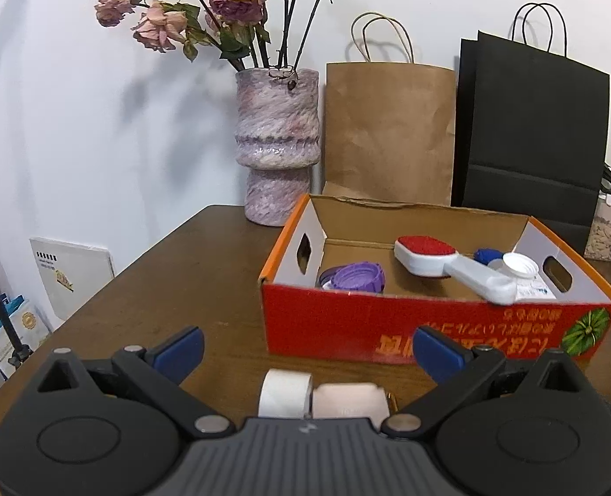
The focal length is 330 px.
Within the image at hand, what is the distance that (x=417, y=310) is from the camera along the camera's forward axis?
0.217 m

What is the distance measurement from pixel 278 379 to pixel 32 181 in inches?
40.83

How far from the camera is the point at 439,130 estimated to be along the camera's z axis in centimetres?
44.3

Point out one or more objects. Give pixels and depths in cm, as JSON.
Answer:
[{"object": "white cap", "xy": [285, 395], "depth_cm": 17.0}, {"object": "white jar", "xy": [515, 268], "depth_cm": 27.2}, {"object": "brown paper bag", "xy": [389, 130], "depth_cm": 46.2}, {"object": "purple lid", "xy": [355, 277], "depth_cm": 32.6}, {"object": "black paper bag", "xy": [530, 130], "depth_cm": 37.3}, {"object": "red cardboard box", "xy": [337, 324], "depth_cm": 23.3}]

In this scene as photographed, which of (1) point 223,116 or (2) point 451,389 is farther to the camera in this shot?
(1) point 223,116

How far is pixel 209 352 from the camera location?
260 mm

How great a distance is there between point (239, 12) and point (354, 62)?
20.7 centimetres

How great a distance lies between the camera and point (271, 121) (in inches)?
16.96

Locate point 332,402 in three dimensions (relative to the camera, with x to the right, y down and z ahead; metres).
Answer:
(0.015, 0.088, 0.171)

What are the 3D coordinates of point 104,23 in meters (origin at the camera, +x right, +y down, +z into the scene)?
(-0.331, -0.367, 0.366)

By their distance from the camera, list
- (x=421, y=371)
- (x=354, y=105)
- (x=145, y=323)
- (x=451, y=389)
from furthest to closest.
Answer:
(x=354, y=105) → (x=145, y=323) → (x=421, y=371) → (x=451, y=389)

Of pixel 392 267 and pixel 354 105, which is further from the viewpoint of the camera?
pixel 354 105

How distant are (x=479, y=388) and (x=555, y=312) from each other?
204 millimetres

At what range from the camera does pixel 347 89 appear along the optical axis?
18.53 inches

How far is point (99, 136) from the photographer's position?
63.4 cm

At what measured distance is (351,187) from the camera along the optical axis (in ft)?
1.696

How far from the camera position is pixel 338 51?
1.583ft

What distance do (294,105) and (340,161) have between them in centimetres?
12.7
